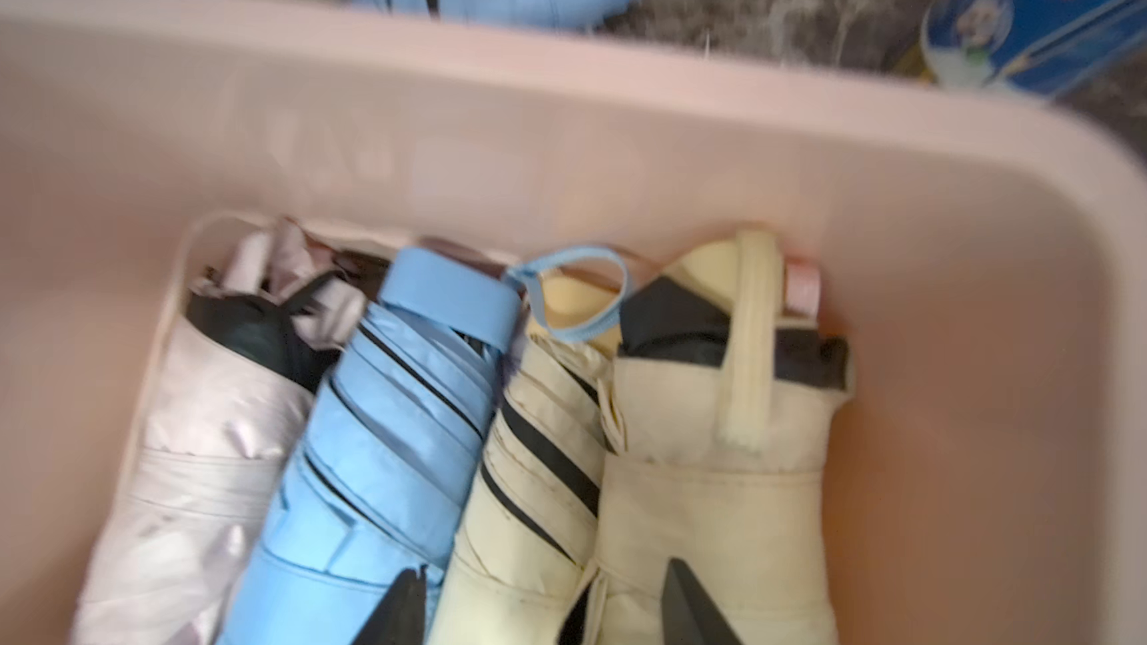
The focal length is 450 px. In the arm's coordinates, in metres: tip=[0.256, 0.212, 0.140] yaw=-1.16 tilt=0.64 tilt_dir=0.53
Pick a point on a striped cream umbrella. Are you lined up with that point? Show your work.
Striped cream umbrella: pixel (534, 466)
Spot straight below the gripper: (547, 542)
Gap right in the picture ≈ -0.005 m
Gap up in the picture ≈ 0.022 m
Picture right, in the arm's axes = (cos(yaw), sin(yaw)) = (cos(-1.16), sin(-1.16)) = (0.399, -0.917)
Picture up, in the arm's axes = (-sin(yaw), cos(yaw)) = (0.917, 0.399)
Move = gap right × picture right + gap up × picture up = -0.005 × (0.399, -0.917) + 0.022 × (0.917, 0.399) = (0.018, 0.013) m
Goal = tip + move = (0.256, 0.212) + (0.018, 0.013) = (0.274, 0.225) m
Distance to move = √(0.018² + 0.013²) = 0.022 m
Lined up (within 0.02 m)? 0.022 ≥ 0.02, so no
